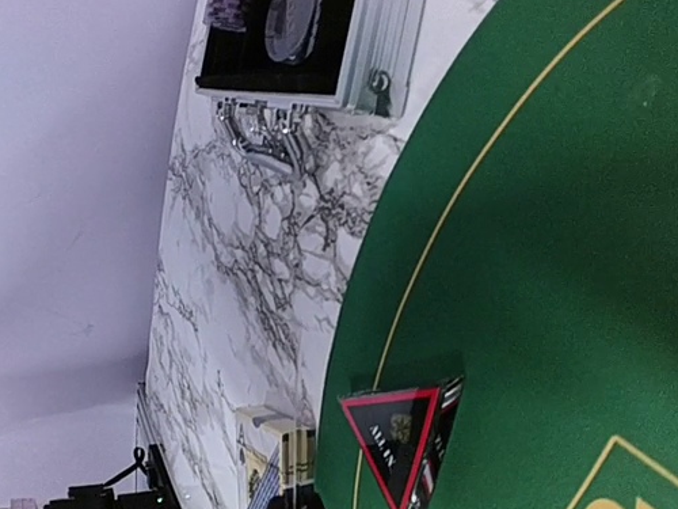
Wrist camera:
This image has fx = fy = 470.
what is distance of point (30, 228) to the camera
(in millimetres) Around 490mm.
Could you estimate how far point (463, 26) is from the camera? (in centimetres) I'd say 16.4cm.
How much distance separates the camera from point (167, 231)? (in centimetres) Close to 51.3cm.
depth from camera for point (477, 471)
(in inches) About 5.8in.
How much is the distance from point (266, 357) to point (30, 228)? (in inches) Approximately 15.9in.
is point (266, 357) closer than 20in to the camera Yep
